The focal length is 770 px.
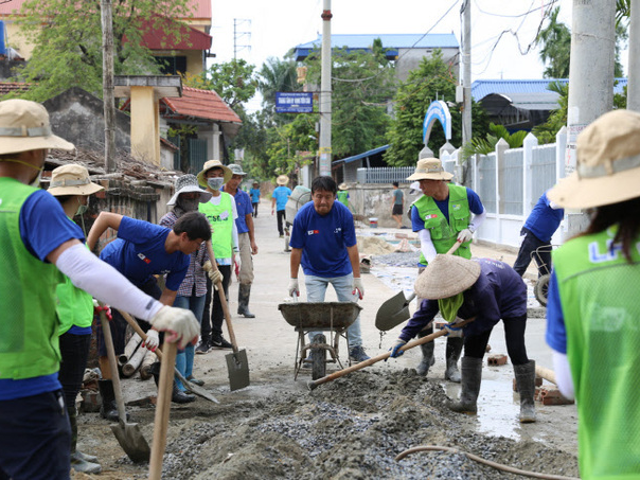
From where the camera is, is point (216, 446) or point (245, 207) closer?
point (216, 446)

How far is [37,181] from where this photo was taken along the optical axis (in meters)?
2.99

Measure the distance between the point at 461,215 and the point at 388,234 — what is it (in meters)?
19.0

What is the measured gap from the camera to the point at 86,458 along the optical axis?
4.74 m

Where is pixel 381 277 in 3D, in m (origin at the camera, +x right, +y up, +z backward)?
(1.22, -0.73, -15.01)

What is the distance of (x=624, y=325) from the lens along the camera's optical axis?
2.05 m

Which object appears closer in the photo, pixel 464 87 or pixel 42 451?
pixel 42 451

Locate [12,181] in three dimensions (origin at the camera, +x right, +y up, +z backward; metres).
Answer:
(-1.11, 0.21, -2.77)

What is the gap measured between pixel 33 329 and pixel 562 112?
19.7 m

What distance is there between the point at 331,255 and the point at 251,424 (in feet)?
8.56

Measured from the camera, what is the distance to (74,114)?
59.5ft

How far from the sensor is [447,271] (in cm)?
497

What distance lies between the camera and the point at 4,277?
2.67m

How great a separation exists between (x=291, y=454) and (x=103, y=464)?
1232 millimetres

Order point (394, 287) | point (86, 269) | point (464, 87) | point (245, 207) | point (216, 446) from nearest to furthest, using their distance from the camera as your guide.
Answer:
point (86, 269) < point (216, 446) < point (245, 207) < point (394, 287) < point (464, 87)

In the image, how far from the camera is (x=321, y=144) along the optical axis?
854 inches

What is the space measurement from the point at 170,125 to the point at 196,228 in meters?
21.0

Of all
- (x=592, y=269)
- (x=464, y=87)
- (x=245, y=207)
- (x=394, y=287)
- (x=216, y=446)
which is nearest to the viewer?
(x=592, y=269)

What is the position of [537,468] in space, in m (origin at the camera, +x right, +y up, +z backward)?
(1.24, -1.31, -4.37)

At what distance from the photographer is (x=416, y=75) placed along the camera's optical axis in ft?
110

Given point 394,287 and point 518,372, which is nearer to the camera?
point 518,372

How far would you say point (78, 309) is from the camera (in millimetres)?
4622

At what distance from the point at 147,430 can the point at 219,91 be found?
31998 mm
